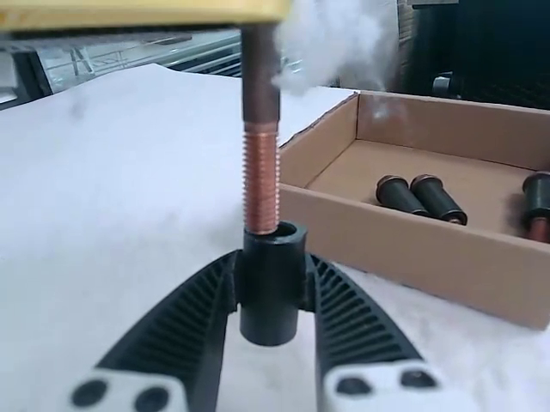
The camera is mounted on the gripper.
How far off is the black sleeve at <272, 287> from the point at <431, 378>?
about 0.052 m
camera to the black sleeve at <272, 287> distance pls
about 0.116 m
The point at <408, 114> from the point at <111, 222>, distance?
about 0.228 m
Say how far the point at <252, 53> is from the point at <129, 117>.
about 0.403 m
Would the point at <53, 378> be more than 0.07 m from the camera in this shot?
yes
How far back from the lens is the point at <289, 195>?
about 0.196 m
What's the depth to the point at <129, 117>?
about 0.450 m
